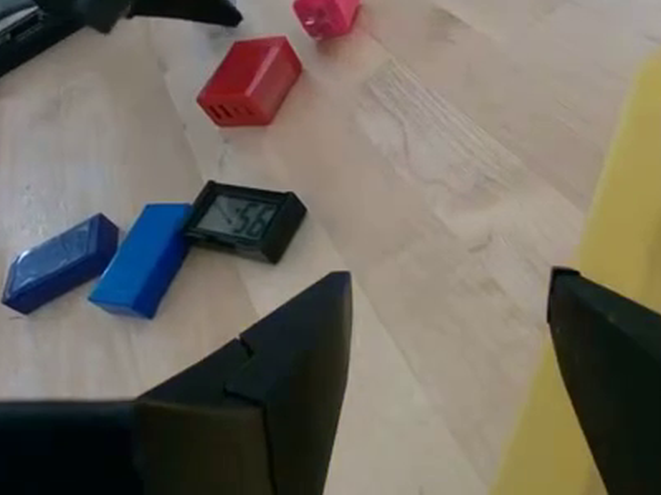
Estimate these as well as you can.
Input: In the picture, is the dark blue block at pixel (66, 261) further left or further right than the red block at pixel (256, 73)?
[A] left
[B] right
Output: A
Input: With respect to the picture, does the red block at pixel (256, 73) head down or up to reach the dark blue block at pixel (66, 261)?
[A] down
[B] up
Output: A
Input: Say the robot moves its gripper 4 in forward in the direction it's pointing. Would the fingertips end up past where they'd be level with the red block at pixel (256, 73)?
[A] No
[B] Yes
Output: A
